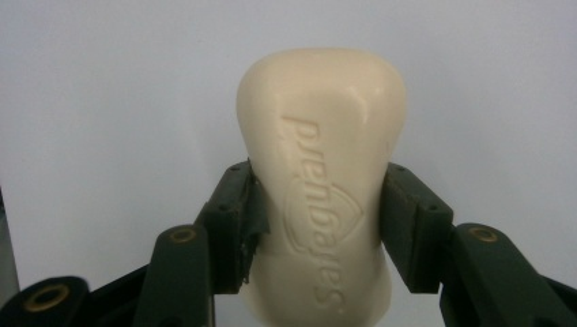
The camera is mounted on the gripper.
[request] Is the gap between the camera and the surface at (425,34) smaller than 80 mm? (yes/no)
[reply] No
[request] Now find how far the surface at (227,267) is from the surface at (559,275). [millimeters] Roughly is fine.
[reply] 201 mm
[request] Check: the surface at (321,200) nearer than 49 mm to camera? (yes/no)
[reply] No
[request] Find the depth of the surface at (90,89). [millimeters] Roughly is fine.
[reply] 181 mm
[request] Camera-to-surface at (493,243) range in millimeters? Roughly is fine.
[reply] 64 mm
[request] Which of the surface at (227,267) and the surface at (559,275) is at the front, depth-wise?
[reply] The surface at (227,267)
[request] Report the depth value at the surface at (66,75). [millimeters] Roughly is fine.
[reply] 182 mm
